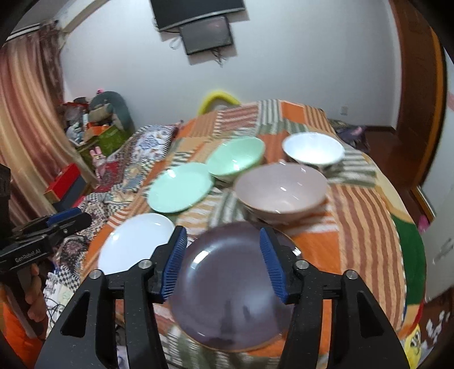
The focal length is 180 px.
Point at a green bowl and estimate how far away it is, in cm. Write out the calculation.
Pixel: (235, 159)
Endpoints: (211, 173), (261, 140)
Apparent span = √((261 - 211)² + (173 - 140)²) = 60 px
Actual span ≈ 14.3 cm
Distance = focal length · actual span / apparent span = 180 · 14.3 / 60 = 42.9 cm
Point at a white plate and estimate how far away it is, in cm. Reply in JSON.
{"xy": [133, 241], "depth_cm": 33.5}
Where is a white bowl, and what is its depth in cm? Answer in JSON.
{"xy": [312, 149], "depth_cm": 39.0}
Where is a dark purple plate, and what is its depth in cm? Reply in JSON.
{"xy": [227, 284], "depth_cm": 21.2}
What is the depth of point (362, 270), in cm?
17.0
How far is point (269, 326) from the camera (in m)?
0.150
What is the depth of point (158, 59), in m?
1.170
